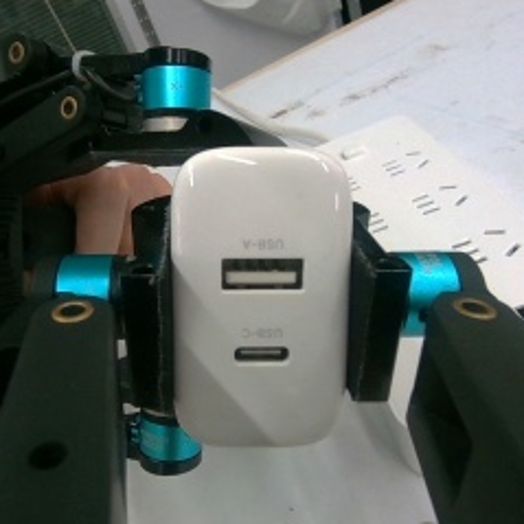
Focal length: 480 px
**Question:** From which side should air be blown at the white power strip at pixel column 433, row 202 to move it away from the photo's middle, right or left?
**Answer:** left

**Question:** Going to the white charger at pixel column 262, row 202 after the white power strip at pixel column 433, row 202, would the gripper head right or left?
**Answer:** left

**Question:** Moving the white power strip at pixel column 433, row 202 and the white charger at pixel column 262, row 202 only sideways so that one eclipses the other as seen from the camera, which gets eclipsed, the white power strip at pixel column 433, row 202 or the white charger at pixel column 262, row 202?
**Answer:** the white power strip

